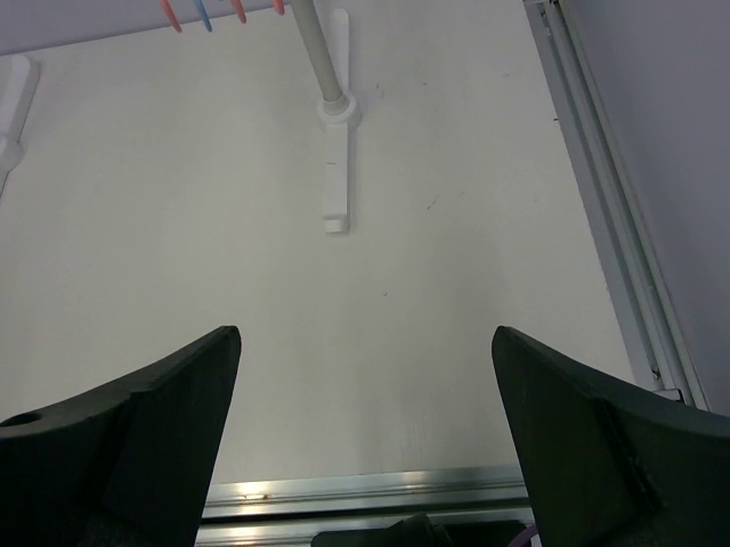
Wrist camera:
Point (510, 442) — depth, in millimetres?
437 millimetres
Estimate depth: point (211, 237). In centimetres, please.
56.9 centimetres
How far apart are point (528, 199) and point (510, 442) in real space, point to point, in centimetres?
27.8 centimetres
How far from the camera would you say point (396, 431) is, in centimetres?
45.4 centimetres
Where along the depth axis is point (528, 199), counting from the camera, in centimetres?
53.3 centimetres
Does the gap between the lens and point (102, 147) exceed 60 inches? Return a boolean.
false
